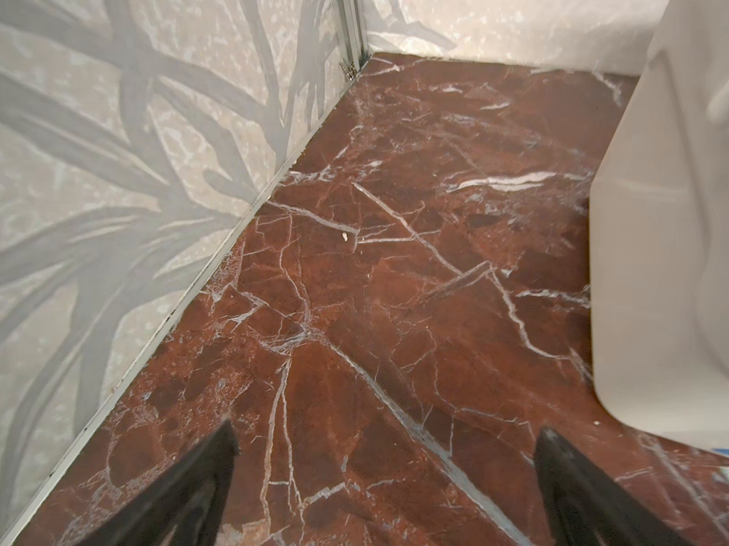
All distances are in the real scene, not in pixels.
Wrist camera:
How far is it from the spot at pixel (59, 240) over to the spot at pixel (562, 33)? Estimated: 537 millimeters.
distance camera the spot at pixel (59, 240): About 239 millimeters.
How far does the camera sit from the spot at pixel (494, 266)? Depth: 237 millimeters.
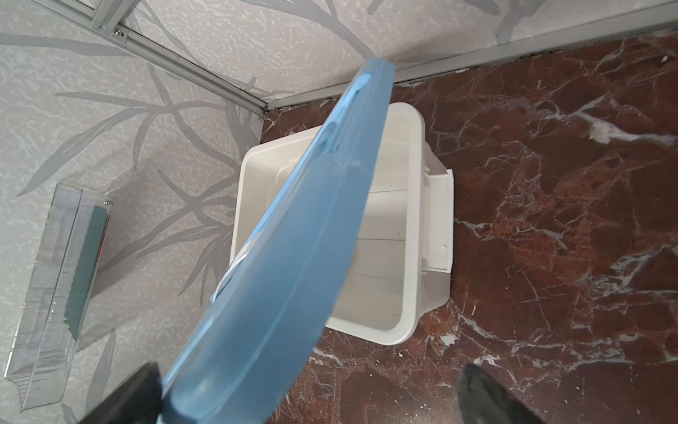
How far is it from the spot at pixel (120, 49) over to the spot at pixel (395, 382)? Estimated: 791 millimeters.
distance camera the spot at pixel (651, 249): About 333 millimeters.
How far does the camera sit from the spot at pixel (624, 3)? Depth: 378 millimeters.
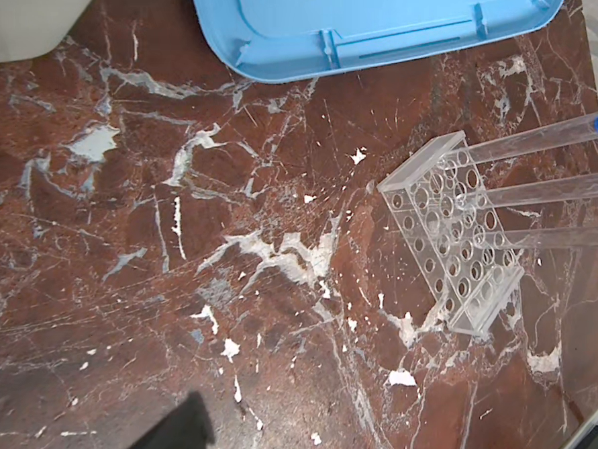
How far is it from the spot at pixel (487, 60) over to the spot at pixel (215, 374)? Estimated: 341 millimeters.
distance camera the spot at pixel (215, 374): About 284 millimeters.
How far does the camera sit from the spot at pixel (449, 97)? Depth: 377 millimeters.
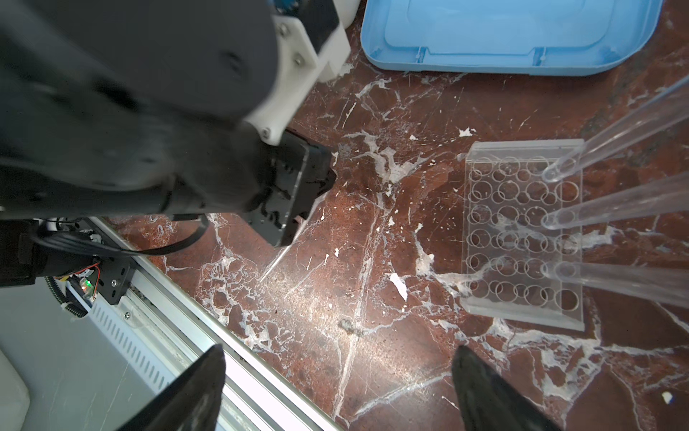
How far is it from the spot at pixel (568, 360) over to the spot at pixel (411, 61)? Estimated: 297 millimeters.
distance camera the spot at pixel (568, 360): About 199 millimeters.
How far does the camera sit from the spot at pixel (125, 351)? Depth: 358 millimeters.
